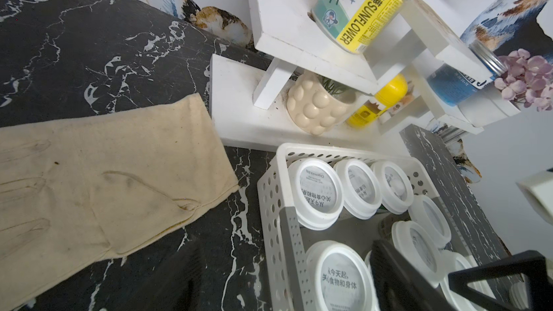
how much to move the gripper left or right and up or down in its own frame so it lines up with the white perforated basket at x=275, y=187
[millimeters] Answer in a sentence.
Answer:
Move the gripper 17mm left and 83mm down.
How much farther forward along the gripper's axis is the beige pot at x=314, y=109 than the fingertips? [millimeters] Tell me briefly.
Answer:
249mm forward.
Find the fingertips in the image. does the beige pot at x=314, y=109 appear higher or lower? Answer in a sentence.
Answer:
In the image, the beige pot at x=314, y=109 appears higher than the fingertips.
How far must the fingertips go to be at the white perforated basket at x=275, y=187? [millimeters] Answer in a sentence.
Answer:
I estimate 158mm.
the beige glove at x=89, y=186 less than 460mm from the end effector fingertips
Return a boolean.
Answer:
true
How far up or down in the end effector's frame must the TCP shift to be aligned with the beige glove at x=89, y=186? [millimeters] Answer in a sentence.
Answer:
Shift 39mm down.
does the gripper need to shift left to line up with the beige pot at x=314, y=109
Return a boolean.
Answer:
false
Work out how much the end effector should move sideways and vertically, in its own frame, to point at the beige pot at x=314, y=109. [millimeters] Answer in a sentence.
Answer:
Go 37mm right and 42mm down.
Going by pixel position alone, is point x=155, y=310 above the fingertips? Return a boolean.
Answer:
False.
